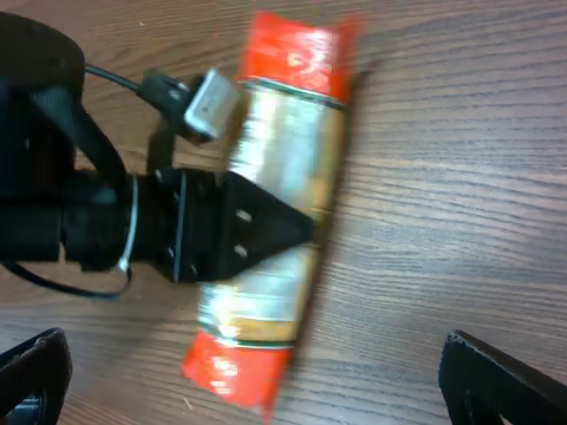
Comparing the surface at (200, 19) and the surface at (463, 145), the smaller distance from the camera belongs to the surface at (463, 145).
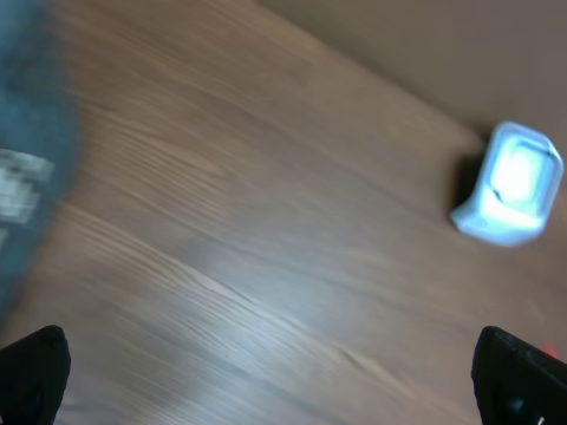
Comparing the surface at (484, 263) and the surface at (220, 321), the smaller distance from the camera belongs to the surface at (220, 321).
